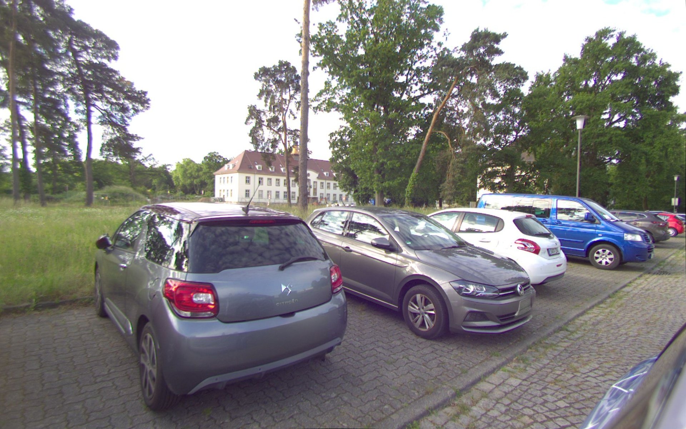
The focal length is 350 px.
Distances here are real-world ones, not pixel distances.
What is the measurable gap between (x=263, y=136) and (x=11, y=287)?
50.1 meters

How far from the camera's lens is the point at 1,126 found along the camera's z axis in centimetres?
3988

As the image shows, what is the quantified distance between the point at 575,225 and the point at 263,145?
46.8 metres

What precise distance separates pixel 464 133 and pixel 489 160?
25.2 ft

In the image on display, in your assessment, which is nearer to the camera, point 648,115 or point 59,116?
point 59,116

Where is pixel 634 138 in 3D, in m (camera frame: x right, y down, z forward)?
(45.50, -10.57, 54.48)

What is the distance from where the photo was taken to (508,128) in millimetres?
47900

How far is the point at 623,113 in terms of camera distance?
45.9 metres

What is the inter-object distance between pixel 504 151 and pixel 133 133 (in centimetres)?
4375

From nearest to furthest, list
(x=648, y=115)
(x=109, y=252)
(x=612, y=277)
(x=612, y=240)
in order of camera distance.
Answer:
(x=109, y=252)
(x=612, y=277)
(x=612, y=240)
(x=648, y=115)

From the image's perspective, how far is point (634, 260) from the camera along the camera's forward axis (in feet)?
30.2

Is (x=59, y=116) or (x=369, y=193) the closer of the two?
(x=59, y=116)

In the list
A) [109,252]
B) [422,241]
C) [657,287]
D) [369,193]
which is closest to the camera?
[109,252]

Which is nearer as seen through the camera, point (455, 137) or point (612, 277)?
point (612, 277)

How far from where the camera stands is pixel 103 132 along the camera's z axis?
40.2 m

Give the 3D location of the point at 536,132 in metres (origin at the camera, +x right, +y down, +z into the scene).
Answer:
(25.68, -9.73, 45.90)

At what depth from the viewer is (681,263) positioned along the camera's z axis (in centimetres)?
1086

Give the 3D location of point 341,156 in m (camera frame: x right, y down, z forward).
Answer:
(0.65, -10.37, 70.71)

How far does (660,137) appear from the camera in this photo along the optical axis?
50.7 meters

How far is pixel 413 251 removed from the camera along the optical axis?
4.45m

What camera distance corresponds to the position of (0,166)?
246 ft

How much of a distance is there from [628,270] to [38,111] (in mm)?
49520

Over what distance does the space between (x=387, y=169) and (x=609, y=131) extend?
3025cm
